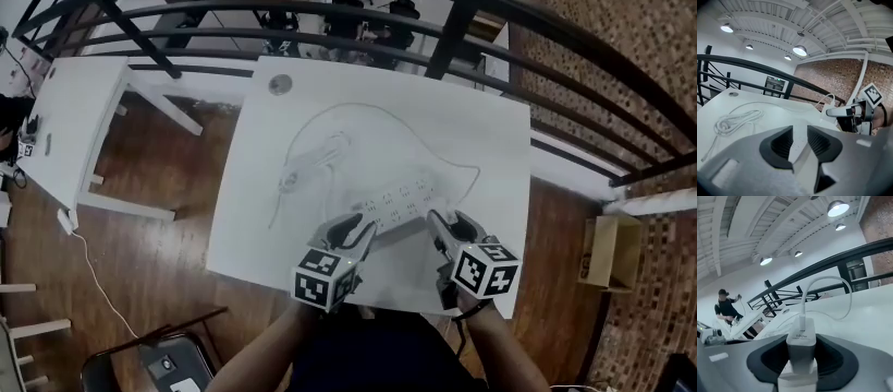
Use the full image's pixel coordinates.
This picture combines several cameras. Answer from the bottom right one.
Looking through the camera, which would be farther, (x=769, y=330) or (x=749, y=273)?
(x=749, y=273)

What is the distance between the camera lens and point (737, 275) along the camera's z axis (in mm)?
3437

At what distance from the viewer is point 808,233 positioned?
4.042 meters

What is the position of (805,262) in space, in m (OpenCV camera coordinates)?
(0.714, -2.374, 5.429)

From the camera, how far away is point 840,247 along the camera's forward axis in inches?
145.79

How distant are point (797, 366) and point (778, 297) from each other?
11.640 ft

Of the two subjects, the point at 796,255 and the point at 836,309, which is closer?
the point at 836,309

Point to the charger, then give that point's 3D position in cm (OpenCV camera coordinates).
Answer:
(801, 343), at (0.6, 5.5, 7.3)

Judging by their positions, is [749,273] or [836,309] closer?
[836,309]

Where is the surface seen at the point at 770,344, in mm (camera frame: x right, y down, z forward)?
(-27, 51, 67)

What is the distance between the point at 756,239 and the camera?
2695 millimetres

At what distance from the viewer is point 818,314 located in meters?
0.357

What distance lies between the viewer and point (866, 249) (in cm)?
31.0

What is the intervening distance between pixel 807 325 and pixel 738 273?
4.666 m

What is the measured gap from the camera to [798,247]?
5242mm

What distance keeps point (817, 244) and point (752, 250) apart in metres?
3.925

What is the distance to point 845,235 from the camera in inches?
126.79

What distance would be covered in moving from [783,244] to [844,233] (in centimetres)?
376.9
